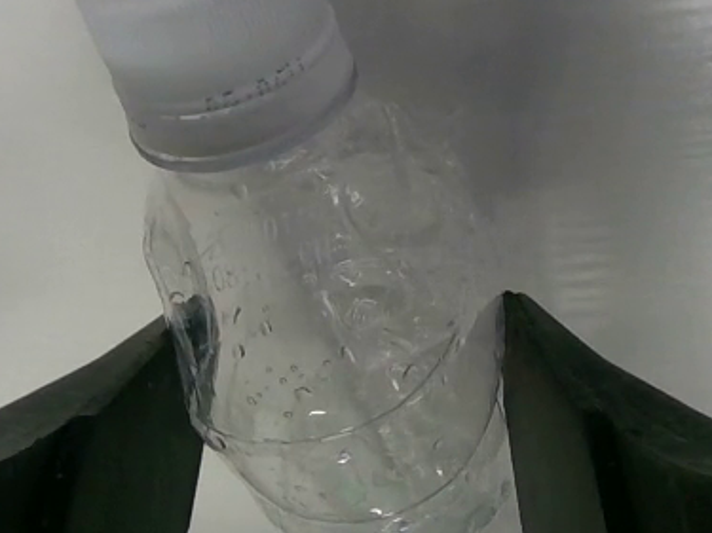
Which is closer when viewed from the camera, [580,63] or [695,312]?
[580,63]

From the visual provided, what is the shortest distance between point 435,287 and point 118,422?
5.9cm

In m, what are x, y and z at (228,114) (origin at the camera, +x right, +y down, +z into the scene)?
(-0.017, -0.020, 0.098)

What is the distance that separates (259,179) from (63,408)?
40 mm

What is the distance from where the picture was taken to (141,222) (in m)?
0.191

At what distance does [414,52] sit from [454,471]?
0.267 feet

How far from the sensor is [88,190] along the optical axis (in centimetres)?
18.7

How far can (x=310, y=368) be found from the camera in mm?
126

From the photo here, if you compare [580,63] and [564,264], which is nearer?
[580,63]

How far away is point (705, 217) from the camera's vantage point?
0.150 m

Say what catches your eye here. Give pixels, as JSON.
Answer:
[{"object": "blue-capped clear bottle", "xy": [316, 340]}]

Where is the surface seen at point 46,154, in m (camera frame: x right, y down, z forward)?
(-0.074, -0.027, 0.180)

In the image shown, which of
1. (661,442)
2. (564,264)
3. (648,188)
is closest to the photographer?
(661,442)

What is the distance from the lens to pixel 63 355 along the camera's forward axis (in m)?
0.250

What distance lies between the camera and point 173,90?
97 millimetres

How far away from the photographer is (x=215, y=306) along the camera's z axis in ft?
0.397

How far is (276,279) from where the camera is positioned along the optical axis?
0.118m

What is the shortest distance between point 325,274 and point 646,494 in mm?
66
